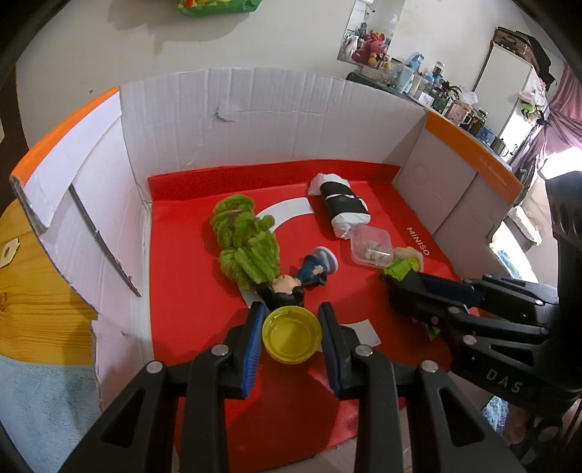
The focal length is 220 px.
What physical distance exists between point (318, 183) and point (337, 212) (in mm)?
39

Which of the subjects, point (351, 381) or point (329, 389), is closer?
point (351, 381)

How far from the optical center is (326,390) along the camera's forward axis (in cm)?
10.5

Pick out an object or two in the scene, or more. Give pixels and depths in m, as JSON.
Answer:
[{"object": "round yellow lid", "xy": [291, 336], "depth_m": 0.110}, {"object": "small figurine", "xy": [299, 280], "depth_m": 0.129}, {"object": "cardboard box", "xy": [254, 120], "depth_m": 0.144}]

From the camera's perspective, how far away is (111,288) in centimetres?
8.6

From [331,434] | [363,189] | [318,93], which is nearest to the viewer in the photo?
[331,434]

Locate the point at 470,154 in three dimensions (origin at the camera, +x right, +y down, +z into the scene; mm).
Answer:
(162, -89, 138)

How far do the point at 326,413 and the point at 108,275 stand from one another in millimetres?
135

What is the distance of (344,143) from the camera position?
184mm

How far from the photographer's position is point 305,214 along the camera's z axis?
18.6cm

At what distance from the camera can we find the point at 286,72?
0.122 metres

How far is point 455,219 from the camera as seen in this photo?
175 millimetres

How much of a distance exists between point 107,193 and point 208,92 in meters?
0.091

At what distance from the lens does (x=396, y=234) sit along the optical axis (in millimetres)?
192

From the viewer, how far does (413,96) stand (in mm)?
810

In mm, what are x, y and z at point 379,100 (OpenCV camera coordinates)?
(79, -136, 154)

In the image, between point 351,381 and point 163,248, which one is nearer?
point 351,381

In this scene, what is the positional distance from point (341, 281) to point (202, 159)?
0.139 m
